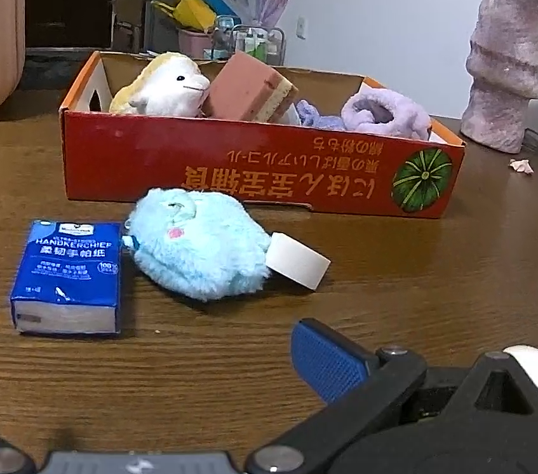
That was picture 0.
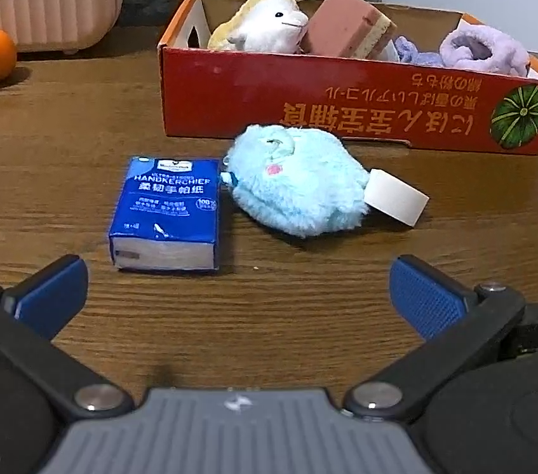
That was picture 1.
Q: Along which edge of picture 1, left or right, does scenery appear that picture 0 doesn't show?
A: left
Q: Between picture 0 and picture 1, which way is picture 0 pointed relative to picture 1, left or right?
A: right
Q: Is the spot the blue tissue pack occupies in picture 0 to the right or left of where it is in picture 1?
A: left
